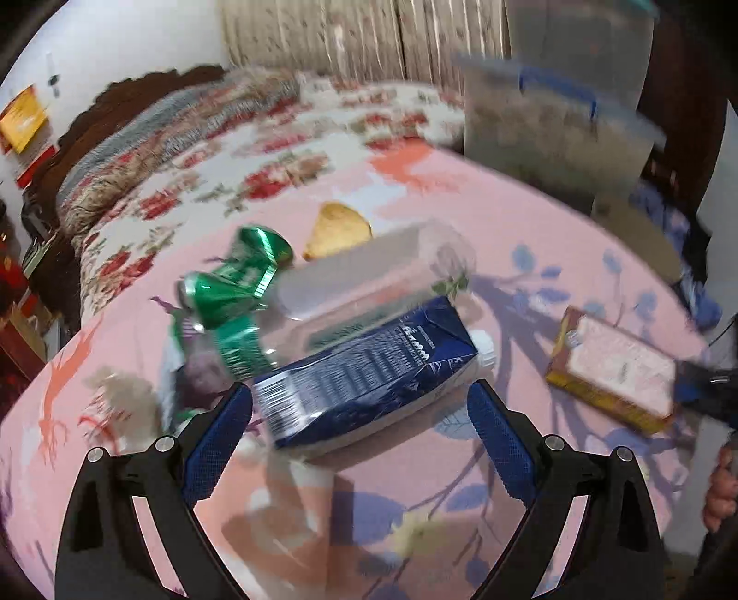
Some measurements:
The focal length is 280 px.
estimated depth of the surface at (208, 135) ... 97.2 cm
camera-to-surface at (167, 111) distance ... 112.1 cm
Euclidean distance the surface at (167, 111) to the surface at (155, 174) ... 82.9 cm
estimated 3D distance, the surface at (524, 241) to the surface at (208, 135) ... 134.1 cm
